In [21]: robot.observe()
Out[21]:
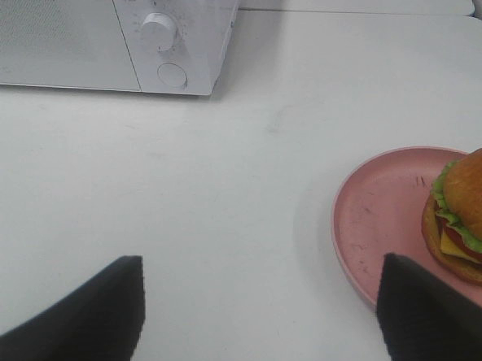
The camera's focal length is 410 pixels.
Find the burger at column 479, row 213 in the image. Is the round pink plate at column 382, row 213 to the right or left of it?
Left
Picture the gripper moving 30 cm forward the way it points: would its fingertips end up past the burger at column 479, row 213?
Yep
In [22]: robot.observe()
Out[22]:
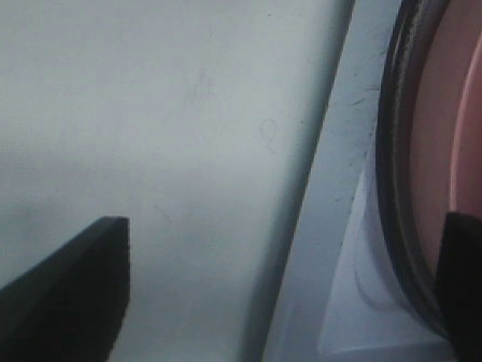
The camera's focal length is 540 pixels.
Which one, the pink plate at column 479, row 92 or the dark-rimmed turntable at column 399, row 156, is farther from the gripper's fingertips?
The pink plate
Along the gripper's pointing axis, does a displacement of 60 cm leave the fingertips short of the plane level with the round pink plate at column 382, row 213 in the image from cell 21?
Nope
